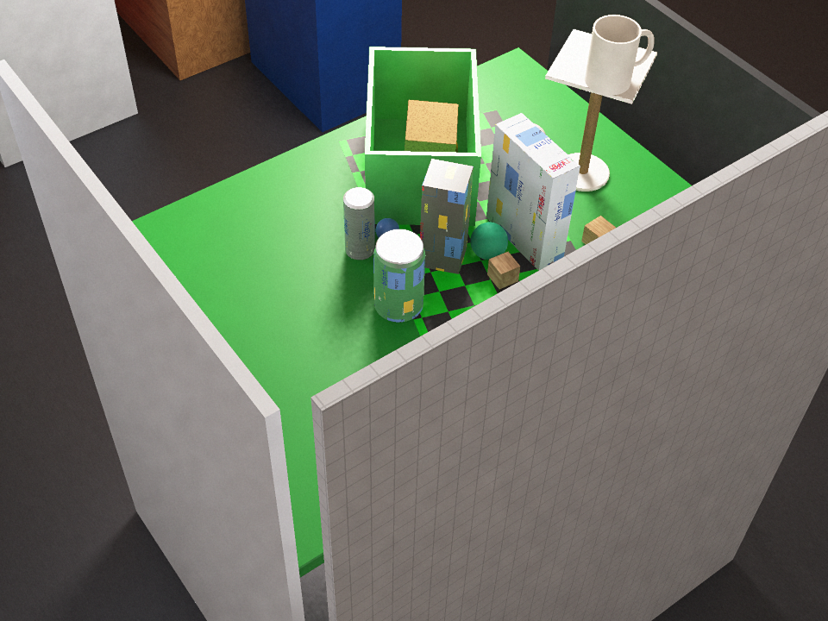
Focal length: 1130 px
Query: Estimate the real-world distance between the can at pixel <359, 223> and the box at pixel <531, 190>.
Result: Approximately 0.30 meters
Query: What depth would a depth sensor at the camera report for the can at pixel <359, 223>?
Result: Approximately 1.94 meters
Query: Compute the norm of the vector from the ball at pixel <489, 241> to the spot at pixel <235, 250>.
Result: Approximately 0.45 meters
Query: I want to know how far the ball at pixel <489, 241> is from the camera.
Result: Approximately 1.97 meters
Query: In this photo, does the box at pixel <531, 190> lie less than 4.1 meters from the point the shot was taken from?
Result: Yep
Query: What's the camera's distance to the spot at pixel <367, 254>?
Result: Approximately 2.00 meters
